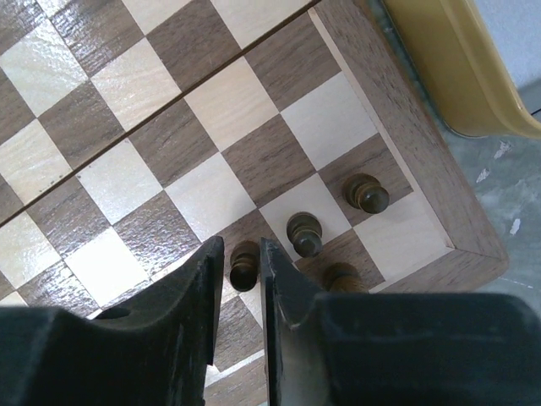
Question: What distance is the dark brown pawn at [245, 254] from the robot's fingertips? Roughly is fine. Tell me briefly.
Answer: I'd put it at 1 cm.

